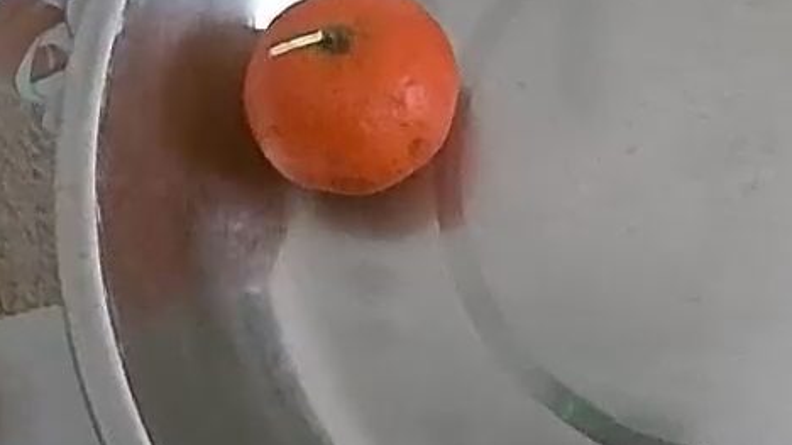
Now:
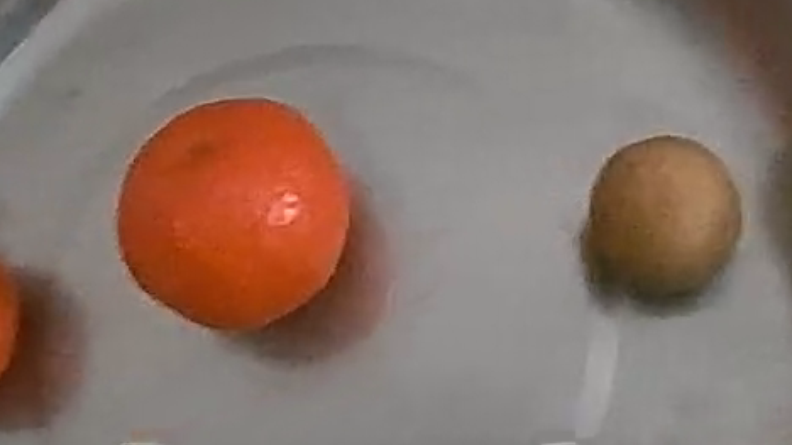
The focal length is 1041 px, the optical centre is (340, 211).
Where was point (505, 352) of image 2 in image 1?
out of view
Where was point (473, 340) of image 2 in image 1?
out of view
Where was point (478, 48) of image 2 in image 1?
out of view
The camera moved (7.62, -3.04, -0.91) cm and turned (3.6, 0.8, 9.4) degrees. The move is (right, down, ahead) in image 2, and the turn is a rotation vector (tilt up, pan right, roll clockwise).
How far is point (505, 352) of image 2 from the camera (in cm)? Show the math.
In image 1: out of view, so can't triangulate
Estimated depth ≈ 17.6 cm
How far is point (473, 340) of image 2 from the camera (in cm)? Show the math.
In image 1: out of view, so can't triangulate
Estimated depth ≈ 17.8 cm
